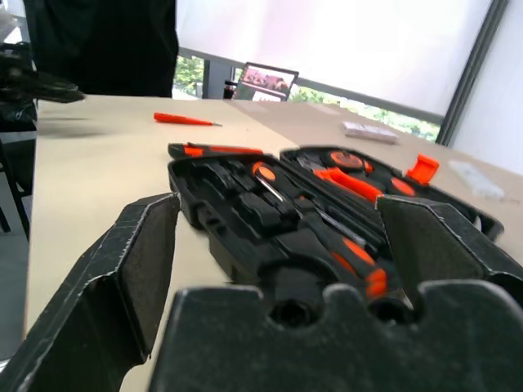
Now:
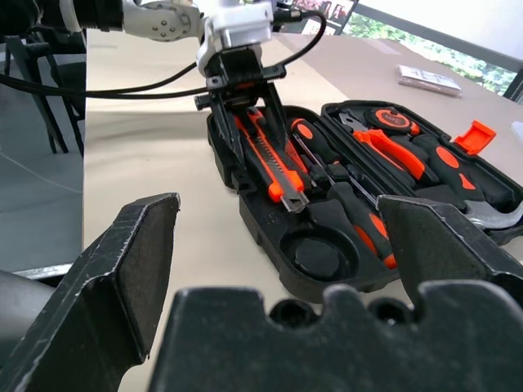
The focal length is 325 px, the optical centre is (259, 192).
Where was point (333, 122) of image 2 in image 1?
[293, 163]
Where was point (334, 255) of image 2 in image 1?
[312, 280]
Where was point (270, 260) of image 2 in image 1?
hidden
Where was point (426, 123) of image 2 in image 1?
[377, 161]
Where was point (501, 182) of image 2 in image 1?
[454, 204]
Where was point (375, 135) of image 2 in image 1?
[334, 173]
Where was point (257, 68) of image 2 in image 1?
moved
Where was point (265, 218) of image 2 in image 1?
[238, 250]
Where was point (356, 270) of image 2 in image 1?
hidden
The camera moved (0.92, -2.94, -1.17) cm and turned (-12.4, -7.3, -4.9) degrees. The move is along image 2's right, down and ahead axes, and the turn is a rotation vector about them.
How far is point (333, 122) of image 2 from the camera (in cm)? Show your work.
Match in image 1: (293, 163)
Lens distortion: small
Corrected for the turn = (293, 163) rotated by (12.4, 7.3, 4.9) degrees = (344, 93)
Shift in y = 93 - 122 = -29 px
Pixels from centre = 93 - 192 = -99 px
Depth = (focal length · move down - pixels from centre · move ahead) / shift = (325 · (-2.94) - (-99) · (-1.17)) / (-29) = (-955.5 - 115.83) / (-29) = -1071.33 / (-29) = 36.9 cm
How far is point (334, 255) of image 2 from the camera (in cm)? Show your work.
Match in image 1: (312, 280)
Lens distortion: small
Corrected for the turn = (312, 280) rotated by (12.4, 7.3, 4.9) degrees = (348, 215)
Shift in y = 215 - 255 = -40 px
Pixels from centre = 215 - 192 = 23 px
Depth = (focal length · move down - pixels from centre · move ahead) / shift = (325 · (-2.94) - 23 · (-1.17)) / (-40) = (-955.5 - (-26.91)) / (-40) = -928.59 / (-40) = 23.2 cm
